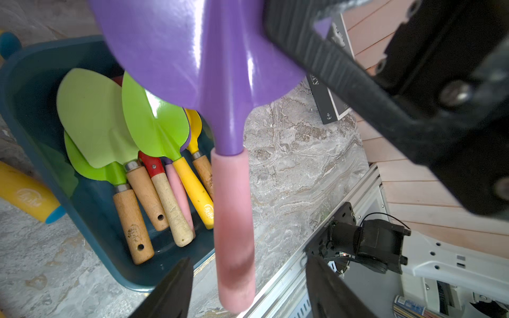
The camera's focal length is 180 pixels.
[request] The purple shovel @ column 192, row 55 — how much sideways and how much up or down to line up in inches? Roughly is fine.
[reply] Shift 1 inch left and 4 inches up.
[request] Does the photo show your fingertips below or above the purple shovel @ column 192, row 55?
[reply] The fingertips appear below the purple shovel @ column 192, row 55 in the photo.
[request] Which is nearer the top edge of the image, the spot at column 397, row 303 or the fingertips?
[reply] The fingertips are closer to the top edge than the spot at column 397, row 303.
